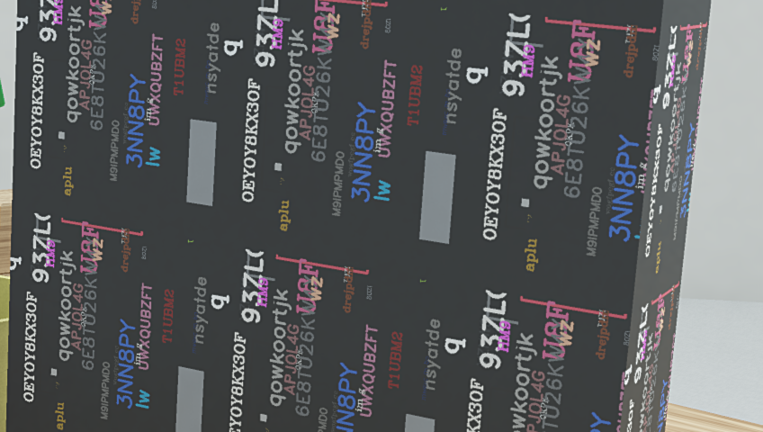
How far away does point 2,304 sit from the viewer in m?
0.659

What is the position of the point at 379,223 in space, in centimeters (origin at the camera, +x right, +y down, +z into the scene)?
(-0.1, 0.2, 47.8)

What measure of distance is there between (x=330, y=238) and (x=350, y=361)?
0.038 m

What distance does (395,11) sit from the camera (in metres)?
0.466

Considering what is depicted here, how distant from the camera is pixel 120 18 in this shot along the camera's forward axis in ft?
1.659

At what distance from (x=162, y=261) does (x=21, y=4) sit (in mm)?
97

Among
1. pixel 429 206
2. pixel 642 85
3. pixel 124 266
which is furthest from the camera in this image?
pixel 124 266

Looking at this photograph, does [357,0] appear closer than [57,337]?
Yes

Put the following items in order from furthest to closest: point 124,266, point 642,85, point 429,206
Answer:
point 124,266 → point 429,206 → point 642,85

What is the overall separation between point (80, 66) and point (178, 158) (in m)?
0.046

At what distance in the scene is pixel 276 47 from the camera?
48.4cm

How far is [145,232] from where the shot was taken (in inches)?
20.20

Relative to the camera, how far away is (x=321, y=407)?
495mm

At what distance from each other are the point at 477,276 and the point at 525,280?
15 millimetres

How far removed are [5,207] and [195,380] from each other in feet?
1.671

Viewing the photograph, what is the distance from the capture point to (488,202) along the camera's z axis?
46.2 cm

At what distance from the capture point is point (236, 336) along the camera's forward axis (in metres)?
0.504

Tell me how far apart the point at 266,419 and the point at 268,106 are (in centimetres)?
9.9

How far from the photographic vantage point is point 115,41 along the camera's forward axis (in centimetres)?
50.8

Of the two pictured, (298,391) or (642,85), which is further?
(298,391)

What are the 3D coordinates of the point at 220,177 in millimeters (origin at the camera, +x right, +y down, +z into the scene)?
(-50, -12, 498)

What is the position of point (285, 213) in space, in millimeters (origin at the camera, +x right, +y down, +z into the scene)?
(-30, -1, 490)
